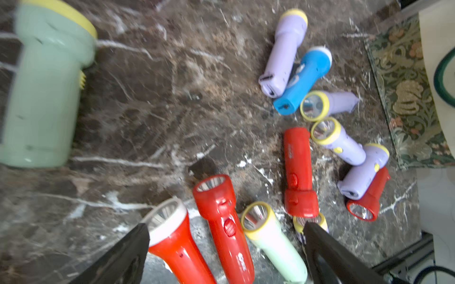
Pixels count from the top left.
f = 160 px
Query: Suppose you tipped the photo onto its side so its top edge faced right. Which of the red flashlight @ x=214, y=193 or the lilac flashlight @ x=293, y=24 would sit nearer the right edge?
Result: The lilac flashlight.
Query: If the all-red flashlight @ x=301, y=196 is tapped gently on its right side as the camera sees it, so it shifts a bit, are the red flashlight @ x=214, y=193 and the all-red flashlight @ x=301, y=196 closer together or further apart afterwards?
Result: Closer together.
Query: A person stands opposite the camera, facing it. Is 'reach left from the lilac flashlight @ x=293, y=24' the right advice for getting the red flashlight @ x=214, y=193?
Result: No.
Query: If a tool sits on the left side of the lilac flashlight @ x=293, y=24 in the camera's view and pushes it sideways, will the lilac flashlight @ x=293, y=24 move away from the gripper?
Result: Yes.
